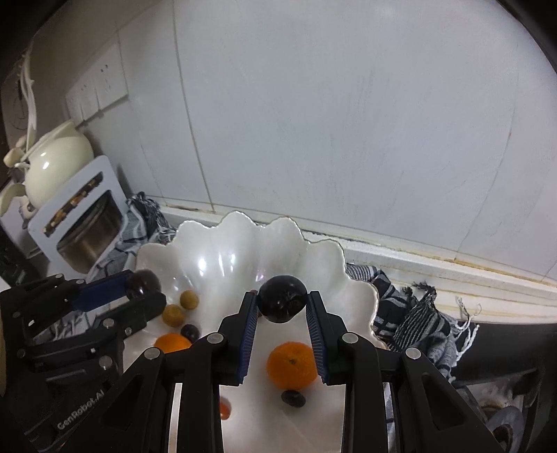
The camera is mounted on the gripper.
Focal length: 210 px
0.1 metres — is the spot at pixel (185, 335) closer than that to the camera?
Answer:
no
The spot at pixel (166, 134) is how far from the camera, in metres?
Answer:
about 0.221 metres
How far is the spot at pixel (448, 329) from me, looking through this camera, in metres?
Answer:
about 0.157 metres
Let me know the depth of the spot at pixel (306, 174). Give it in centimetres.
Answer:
about 21.0 centimetres
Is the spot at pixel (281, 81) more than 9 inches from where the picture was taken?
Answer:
no
